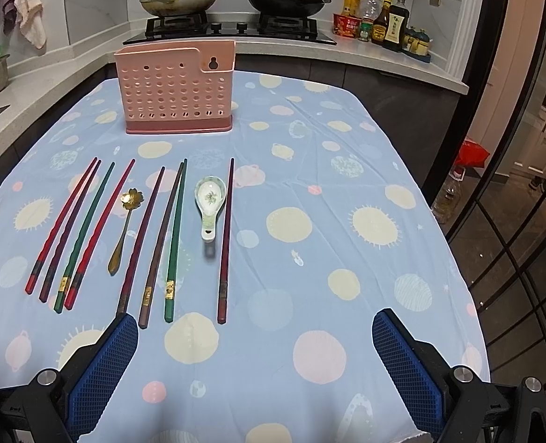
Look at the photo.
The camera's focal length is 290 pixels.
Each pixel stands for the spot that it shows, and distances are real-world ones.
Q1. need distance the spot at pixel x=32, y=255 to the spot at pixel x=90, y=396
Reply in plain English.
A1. roughly 0.287 m

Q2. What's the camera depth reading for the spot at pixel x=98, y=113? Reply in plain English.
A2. Estimated at 0.484 m.

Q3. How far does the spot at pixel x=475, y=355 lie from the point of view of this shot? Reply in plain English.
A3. Somewhere near 0.223 m.

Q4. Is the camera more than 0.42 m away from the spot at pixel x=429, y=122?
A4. yes

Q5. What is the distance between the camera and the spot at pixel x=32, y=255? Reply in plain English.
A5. Around 0.246 m.

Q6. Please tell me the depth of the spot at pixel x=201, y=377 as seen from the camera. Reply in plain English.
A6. That's 0.194 m.

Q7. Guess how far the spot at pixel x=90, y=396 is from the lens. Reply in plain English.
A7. 0.062 m.

